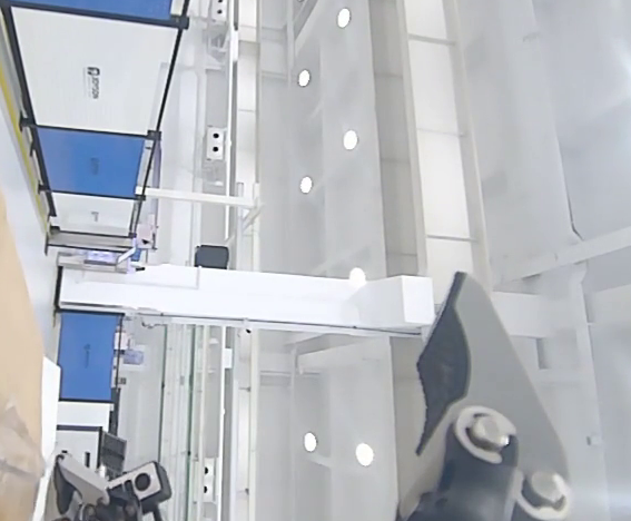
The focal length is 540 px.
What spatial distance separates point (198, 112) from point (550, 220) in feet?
13.871

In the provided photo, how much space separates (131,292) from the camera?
605.8 cm

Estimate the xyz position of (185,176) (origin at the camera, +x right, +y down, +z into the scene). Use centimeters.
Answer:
(-165.8, -110.1, 678.9)

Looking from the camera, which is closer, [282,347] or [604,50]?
[604,50]

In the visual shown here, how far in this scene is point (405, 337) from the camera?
5790 mm

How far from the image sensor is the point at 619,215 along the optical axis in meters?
4.494

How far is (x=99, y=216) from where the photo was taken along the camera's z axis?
549.5cm

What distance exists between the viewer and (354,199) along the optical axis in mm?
6269

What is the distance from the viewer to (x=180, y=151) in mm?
6763

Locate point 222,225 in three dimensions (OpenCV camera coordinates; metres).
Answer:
(-1.205, -0.463, 6.994)

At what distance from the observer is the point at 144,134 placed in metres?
4.090

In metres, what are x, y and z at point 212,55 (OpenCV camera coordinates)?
(-1.344, -2.766, 6.982)

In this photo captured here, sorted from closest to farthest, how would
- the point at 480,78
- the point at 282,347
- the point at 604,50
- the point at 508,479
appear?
1. the point at 508,479
2. the point at 604,50
3. the point at 480,78
4. the point at 282,347

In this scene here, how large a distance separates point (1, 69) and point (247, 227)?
4.266 m

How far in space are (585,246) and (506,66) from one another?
72.09 inches

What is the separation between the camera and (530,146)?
5.121m

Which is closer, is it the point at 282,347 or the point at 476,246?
the point at 476,246

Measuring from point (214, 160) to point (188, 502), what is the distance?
173.28 inches

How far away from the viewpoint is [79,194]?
4.978 metres

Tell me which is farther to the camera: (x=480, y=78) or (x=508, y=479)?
(x=480, y=78)

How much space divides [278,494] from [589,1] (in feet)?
19.125

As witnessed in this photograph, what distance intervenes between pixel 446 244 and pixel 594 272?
3.905ft

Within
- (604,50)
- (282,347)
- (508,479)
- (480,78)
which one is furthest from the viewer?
(282,347)
